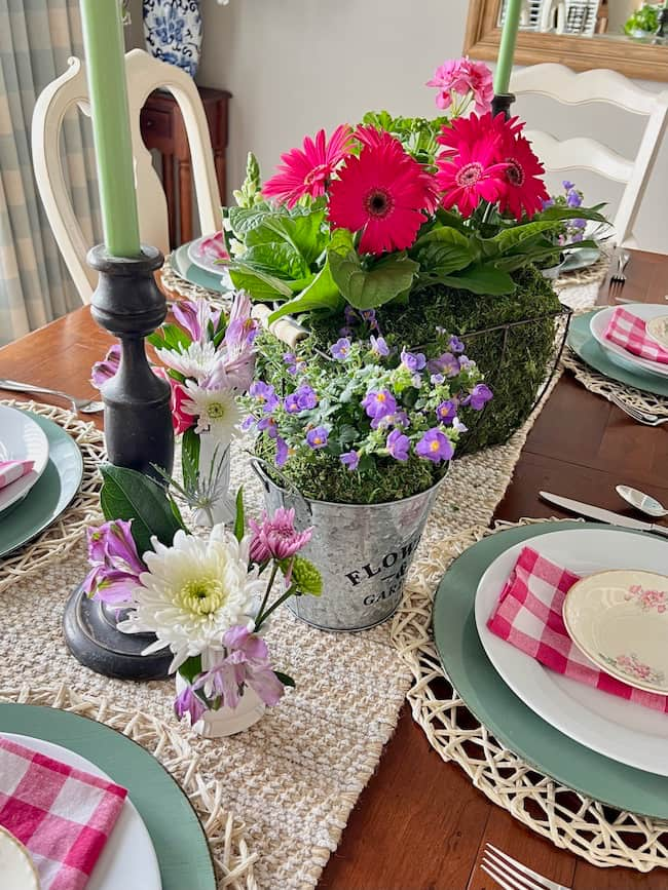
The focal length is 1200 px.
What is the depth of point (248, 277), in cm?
103.4
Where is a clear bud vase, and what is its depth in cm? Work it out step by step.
Location: (215, 480)
Endpoints: (212, 430), (217, 524)
Apparent size = √((217 − 212)² + (524 − 430)²) = 94 px
Real size ≈ 8.2 cm
Distance = focal length × real size ÷ apparent size = 1200 × 8.2 ÷ 94 = 104.7 cm
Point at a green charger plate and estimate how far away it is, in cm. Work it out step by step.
Location: (194, 271)
Endpoints: (171, 254), (227, 293)
Apparent size = √((227 − 171)² + (293 − 254)²) = 68 px
Real size ≈ 8.8 cm
Distance = focal length × real size ÷ apparent size = 1200 × 8.8 ÷ 68 = 155.3 cm
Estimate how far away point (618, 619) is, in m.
0.974
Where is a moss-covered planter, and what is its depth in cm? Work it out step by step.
Location: (484, 345)
Endpoints: (309, 320), (550, 368)
Apparent size = √((550 − 309)² + (368 − 320)²) = 246 px
Real size ≈ 23.0 cm
Distance = focal length × real size ÷ apparent size = 1200 × 23.0 ÷ 246 = 112.2 cm
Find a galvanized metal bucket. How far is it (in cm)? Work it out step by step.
Location: (354, 553)
Endpoints: (257, 461), (378, 623)
Apparent size = √((378 − 257)² + (623 − 461)²) = 202 px
Real size ≈ 15.8 cm
Distance = focal length × real size ÷ apparent size = 1200 × 15.8 ÷ 202 = 93.9 cm
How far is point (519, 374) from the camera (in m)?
1.169
